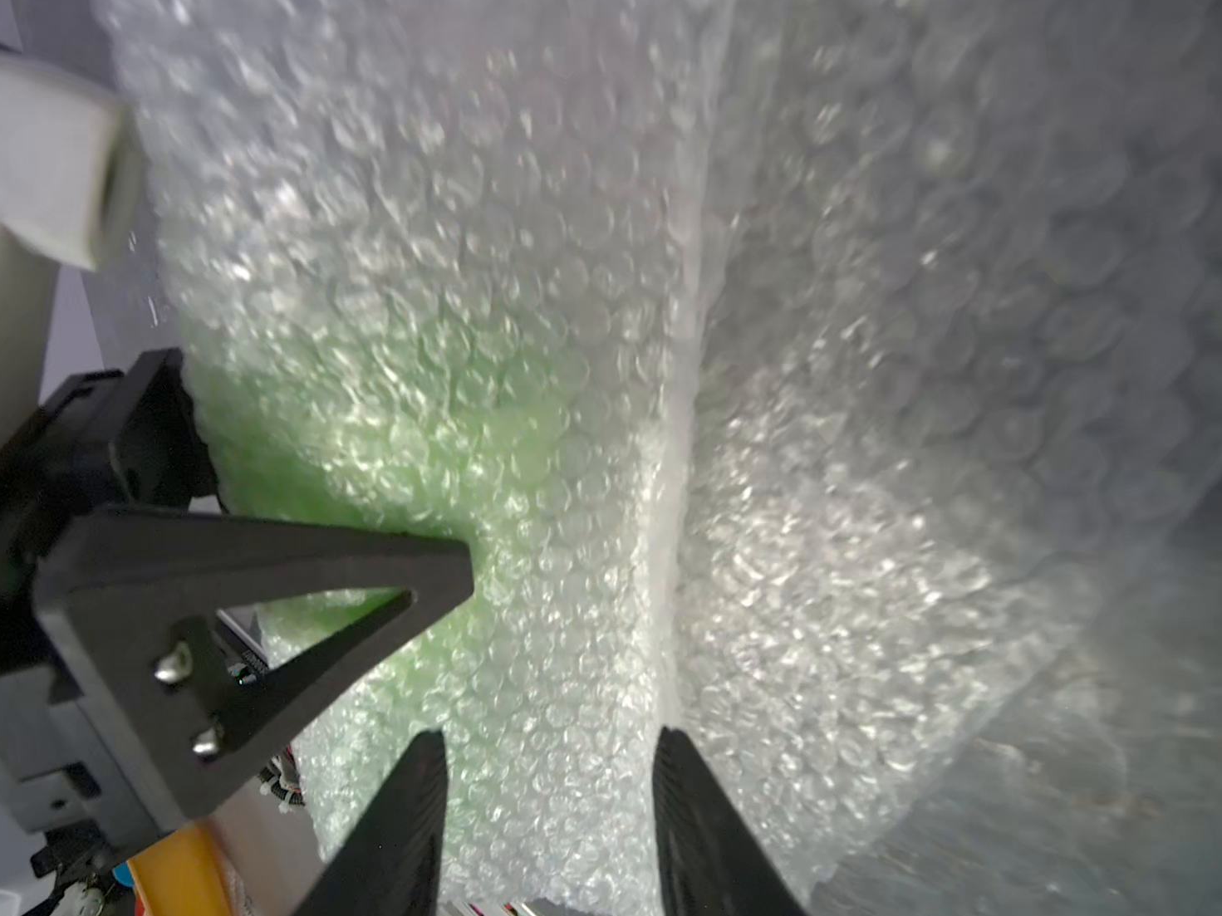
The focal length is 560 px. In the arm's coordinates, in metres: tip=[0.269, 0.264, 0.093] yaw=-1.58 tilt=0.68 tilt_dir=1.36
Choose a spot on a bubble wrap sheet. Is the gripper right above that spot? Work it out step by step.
Bubble wrap sheet: at (1013, 257)
Where the gripper would land: (725, 569)
Gap right in the image: about 0.045 m
Gap up in the image: about 0.077 m
Image right, in the arm's axes = (cos(yaw), sin(yaw)) = (cos(-1.58), sin(-1.58)) = (-0.009, -1.000)
Image up, in the arm's axes = (-sin(yaw), cos(yaw)) = (1.000, -0.009)
Move = gap right * image right + gap up * image up = 0.045 * (-0.009, -1.000) + 0.077 * (1.000, -0.009) = (0.077, -0.046) m
Target = tip + move = (0.269, 0.264) + (0.077, -0.046) = (0.346, 0.218) m
Length of the move = sqrt(0.077^2 + (-0.046)^2) = 0.090 m
Lined up (within 0.02 m)? 0.090 >= 0.02, so no
